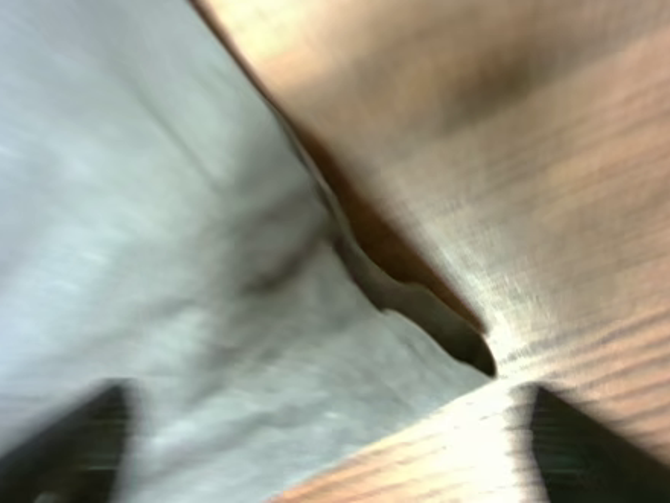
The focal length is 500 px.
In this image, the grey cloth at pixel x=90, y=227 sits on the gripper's left.
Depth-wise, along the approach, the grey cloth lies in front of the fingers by 8.4 cm.
